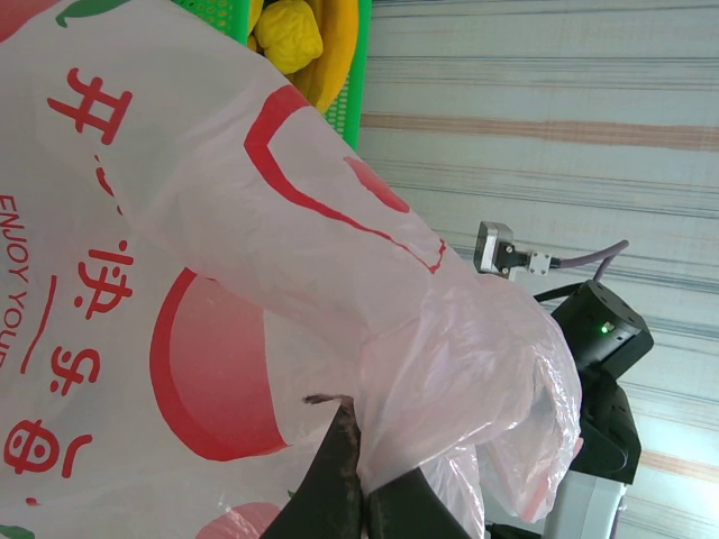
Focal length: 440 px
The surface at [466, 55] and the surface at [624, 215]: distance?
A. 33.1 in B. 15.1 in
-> B
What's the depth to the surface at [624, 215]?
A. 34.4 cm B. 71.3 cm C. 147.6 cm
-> B
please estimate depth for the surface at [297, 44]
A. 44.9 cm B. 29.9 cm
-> A
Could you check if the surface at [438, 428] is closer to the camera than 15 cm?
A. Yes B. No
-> A
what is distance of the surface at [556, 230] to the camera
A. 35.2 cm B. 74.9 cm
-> B
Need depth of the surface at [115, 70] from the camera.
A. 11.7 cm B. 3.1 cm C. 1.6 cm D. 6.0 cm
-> A
